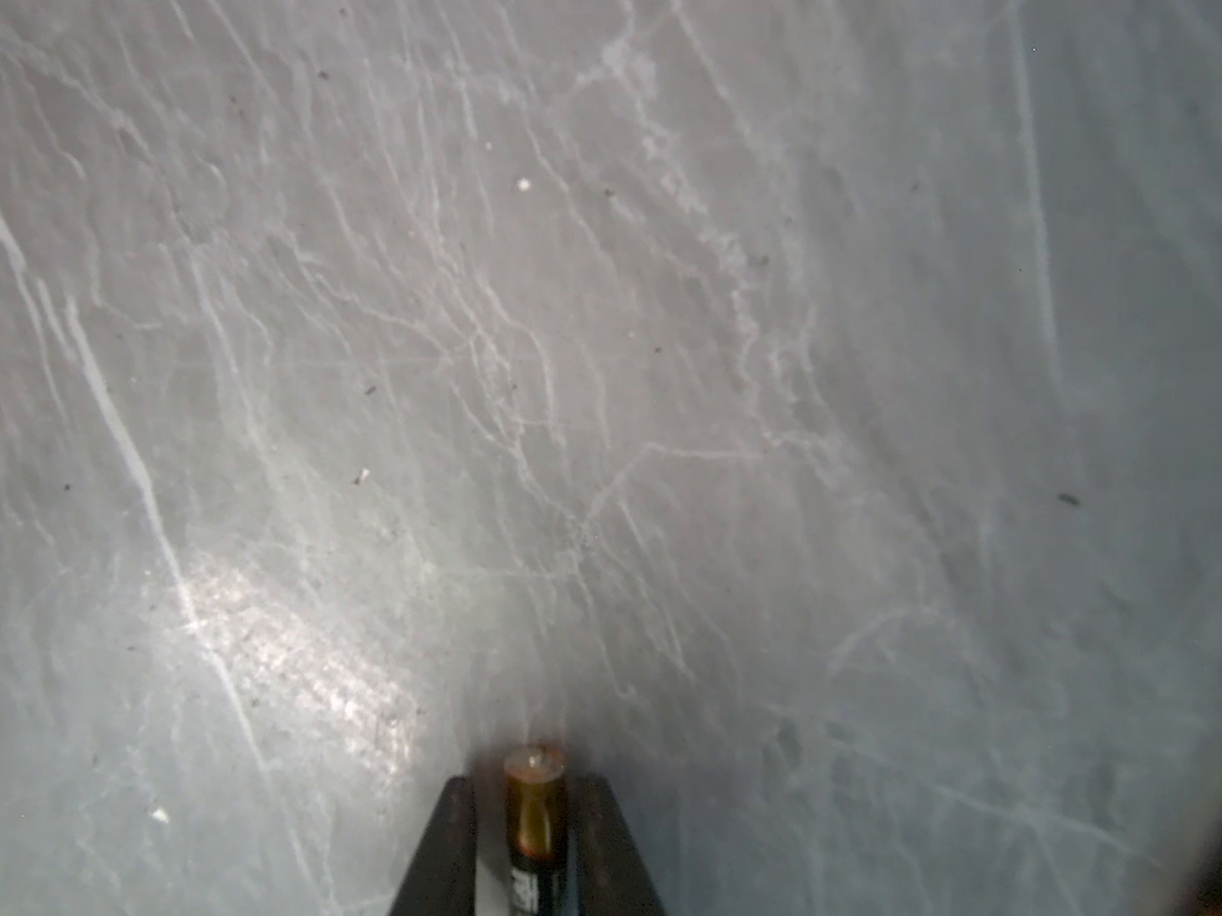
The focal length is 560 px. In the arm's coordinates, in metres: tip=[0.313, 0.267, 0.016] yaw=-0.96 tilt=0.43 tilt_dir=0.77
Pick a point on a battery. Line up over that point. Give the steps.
Battery: pixel (535, 766)
Where the gripper would land: (529, 805)
Error right in the image ≈ 0.002 m
Error up in the image ≈ 0.007 m
Image right, in the arm's axes = (cos(yaw), sin(yaw)) = (cos(-0.96), sin(-0.96)) = (0.574, -0.819)
Image up, in the arm's axes = (-sin(yaw), cos(yaw)) = (0.819, 0.574)
Move = error right × image right + error up × image up = 0.002 × (0.574, -0.819) + 0.007 × (0.819, 0.574) = (0.007, 0.002) m
Target = tip + move = (0.313, 0.267) + (0.007, 0.002) = (0.320, 0.269) m
Length of the move = √(0.007² + 0.002²) = 0.007 m
Already lined up (within 0.02 m)? 0.007 < 0.02, so yes
